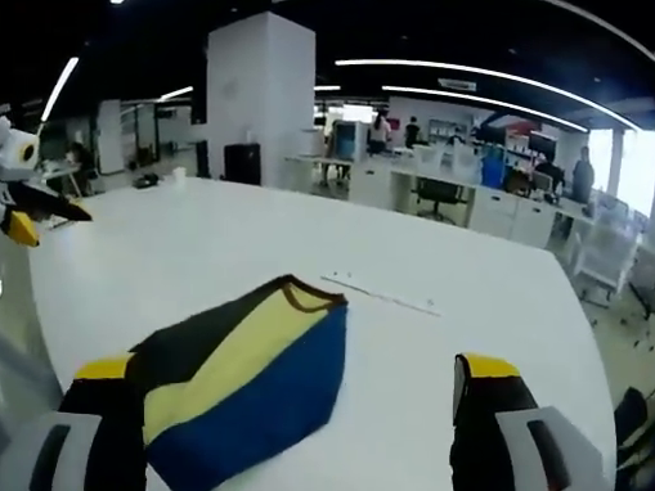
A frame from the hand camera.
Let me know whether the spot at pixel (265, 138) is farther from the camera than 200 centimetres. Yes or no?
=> Yes
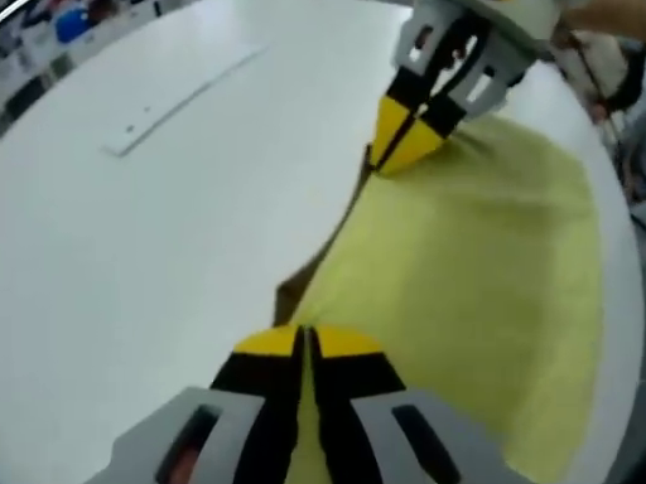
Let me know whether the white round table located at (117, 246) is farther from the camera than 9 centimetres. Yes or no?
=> Yes
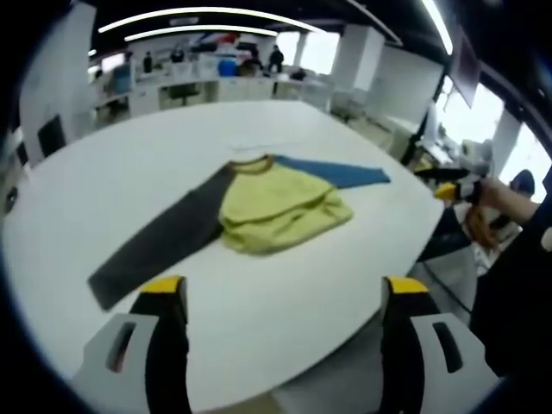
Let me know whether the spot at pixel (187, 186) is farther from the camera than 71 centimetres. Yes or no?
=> No
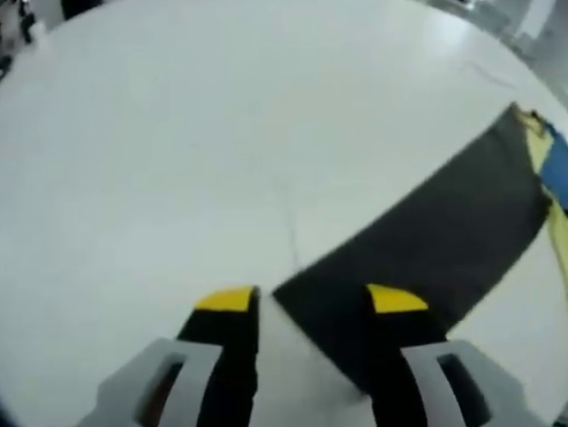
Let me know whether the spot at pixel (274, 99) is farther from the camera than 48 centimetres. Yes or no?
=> No
